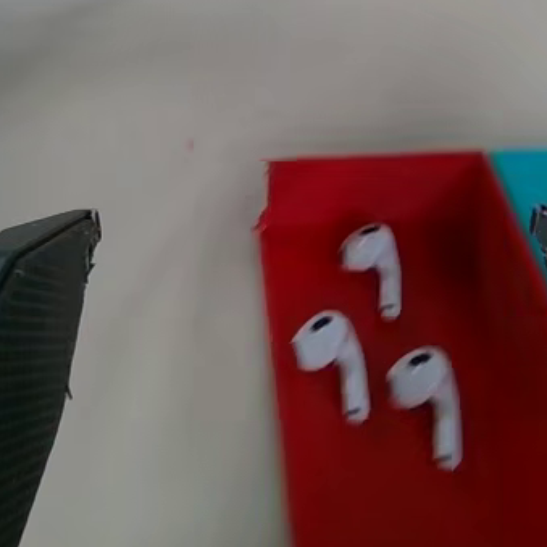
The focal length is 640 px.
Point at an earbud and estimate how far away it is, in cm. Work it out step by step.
Location: (326, 339)
Edges: (311, 318), (362, 420)
Size in pixels = √((362 − 311)² + (420 − 318)²) = 114 px
True size ≈ 3.1 cm
Distance = focal length × true size / size in pixels = 640 × 3.1 / 114 = 17.4 cm
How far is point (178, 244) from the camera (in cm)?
21.5
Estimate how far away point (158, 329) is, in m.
0.193
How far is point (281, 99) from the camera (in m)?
0.270
